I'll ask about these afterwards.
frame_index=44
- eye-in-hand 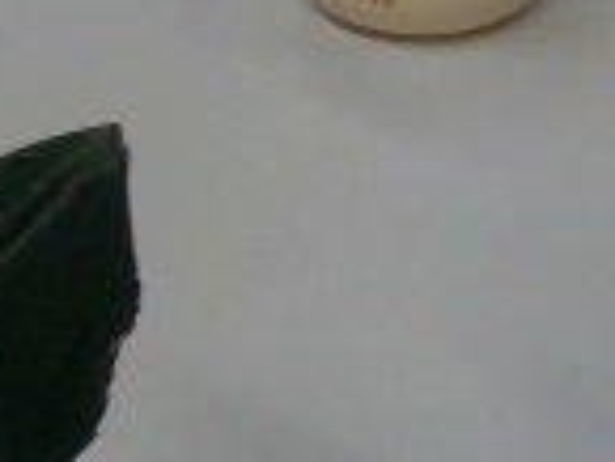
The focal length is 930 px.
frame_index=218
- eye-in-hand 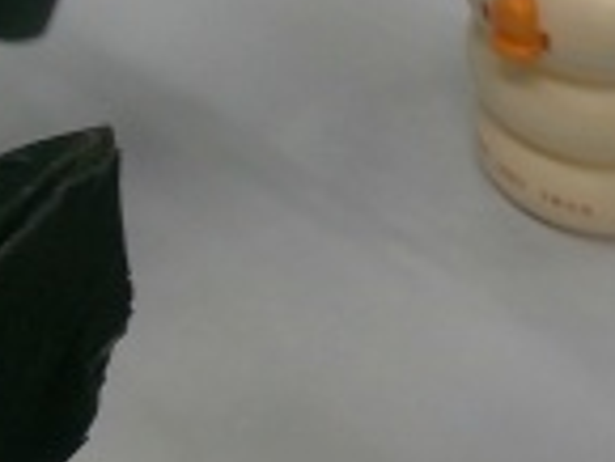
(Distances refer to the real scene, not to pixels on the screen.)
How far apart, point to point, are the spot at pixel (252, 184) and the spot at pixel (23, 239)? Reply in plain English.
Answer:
Around 271 mm, point to point.
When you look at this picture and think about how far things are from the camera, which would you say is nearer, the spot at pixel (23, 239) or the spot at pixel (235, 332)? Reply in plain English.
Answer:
The spot at pixel (23, 239).
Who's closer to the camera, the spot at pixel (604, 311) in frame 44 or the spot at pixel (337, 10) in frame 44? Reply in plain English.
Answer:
The spot at pixel (604, 311) in frame 44 is closer.
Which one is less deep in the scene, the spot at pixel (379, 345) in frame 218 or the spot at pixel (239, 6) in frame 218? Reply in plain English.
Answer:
the spot at pixel (379, 345) in frame 218
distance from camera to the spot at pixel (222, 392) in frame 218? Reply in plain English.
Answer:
Somewhere near 289 mm.
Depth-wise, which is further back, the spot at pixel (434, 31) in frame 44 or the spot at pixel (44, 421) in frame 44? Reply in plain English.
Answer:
It would be the spot at pixel (434, 31) in frame 44.
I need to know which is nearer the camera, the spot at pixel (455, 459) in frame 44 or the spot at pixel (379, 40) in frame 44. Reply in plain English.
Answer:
It's the spot at pixel (455, 459) in frame 44.
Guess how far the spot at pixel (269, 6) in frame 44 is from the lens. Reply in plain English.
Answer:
Depth: 359 mm.
